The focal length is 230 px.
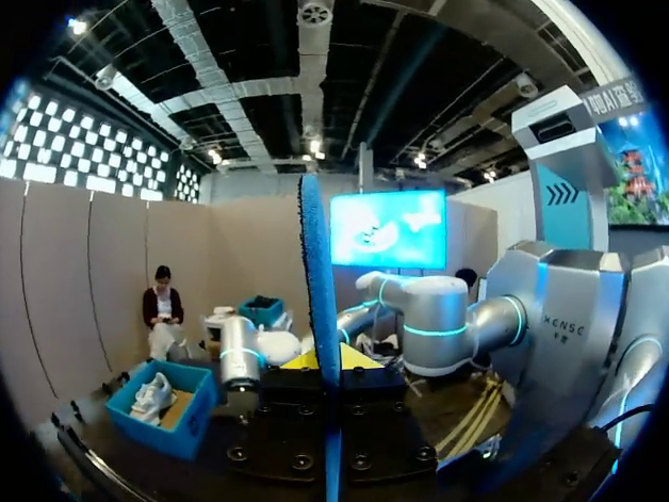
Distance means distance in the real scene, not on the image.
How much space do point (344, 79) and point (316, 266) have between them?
17.000 ft

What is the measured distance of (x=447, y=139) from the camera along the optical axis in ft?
17.075

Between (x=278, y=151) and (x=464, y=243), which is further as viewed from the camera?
(x=278, y=151)

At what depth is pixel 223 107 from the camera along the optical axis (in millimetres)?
3755

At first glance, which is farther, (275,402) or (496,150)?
(496,150)

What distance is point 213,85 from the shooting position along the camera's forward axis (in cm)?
301.0

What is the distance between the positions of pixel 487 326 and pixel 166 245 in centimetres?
278.9

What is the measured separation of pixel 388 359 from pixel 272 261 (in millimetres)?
1580

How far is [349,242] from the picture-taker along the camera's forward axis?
2047 millimetres

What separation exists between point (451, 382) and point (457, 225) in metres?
1.677

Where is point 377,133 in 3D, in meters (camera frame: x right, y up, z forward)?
(1.129, 3.090, 5.290)

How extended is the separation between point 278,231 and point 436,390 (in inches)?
91.79

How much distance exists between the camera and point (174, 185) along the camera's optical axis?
17.634 feet

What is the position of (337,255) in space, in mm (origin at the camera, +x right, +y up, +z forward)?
(25, -40, 2125)

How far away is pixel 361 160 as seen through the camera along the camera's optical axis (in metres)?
6.188

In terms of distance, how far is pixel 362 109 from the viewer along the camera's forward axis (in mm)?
4752

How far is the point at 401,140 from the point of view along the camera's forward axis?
19.299 feet

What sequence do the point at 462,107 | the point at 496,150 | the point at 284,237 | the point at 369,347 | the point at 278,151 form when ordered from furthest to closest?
the point at 278,151
the point at 496,150
the point at 462,107
the point at 284,237
the point at 369,347

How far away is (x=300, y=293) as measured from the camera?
2402 mm

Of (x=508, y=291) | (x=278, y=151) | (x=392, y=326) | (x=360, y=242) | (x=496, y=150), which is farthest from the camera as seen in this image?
(x=278, y=151)

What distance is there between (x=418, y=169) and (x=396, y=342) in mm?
6704

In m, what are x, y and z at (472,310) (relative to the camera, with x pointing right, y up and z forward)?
(0.280, -0.119, 0.384)

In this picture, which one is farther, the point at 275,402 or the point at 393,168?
the point at 393,168
